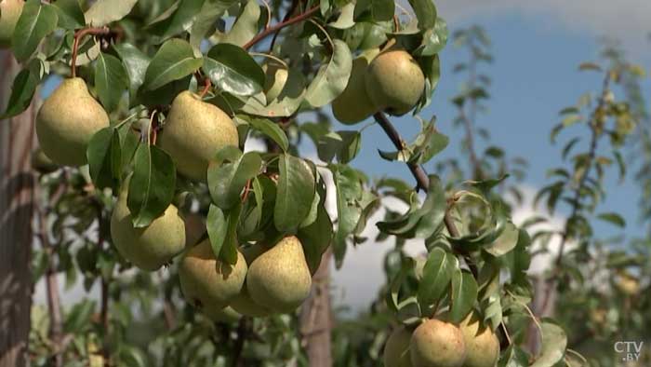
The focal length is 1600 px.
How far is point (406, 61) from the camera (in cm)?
165.6
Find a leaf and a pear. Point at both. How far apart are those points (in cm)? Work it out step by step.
Leaf: pixel (151, 184), depth: about 143.3 cm
Pear: pixel (195, 134), depth: about 143.0 cm
Gap in the image plane: about 6.0 cm
Depth gap = 143.3 - 143.0 = 0.3 cm
Straight-line distance = sqrt(gap in the image plane^2 + depth gap^2) = sqrt(6.0^2 + 0.3^2) = 6.0 cm
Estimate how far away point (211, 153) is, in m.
1.444
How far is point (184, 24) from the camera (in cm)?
152.5
